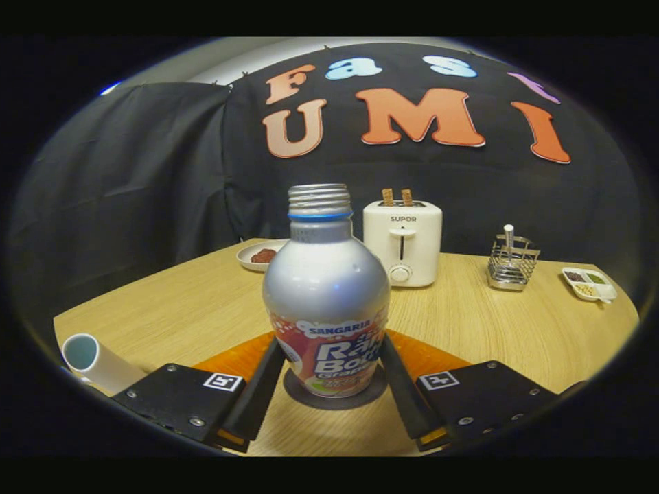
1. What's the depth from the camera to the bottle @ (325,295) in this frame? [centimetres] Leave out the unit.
9.1
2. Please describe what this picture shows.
The picture shows a wooden table holding a silver bottle between two gripper fingers, a white toaster, a wire basket, dishes of food and a pale cup lying on its side, with large colourful letters on a black curtain behind.
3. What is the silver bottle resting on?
The silver bottle is resting on a dark round coaster.
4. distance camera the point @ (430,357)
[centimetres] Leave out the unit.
9.7
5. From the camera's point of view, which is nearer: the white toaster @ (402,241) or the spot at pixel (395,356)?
spot at pixel (395,356)
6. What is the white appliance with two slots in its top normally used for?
It is normally used for toasting slices of bread.
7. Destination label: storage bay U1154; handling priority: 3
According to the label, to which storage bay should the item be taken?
The item should be taken to storage bay U1154.
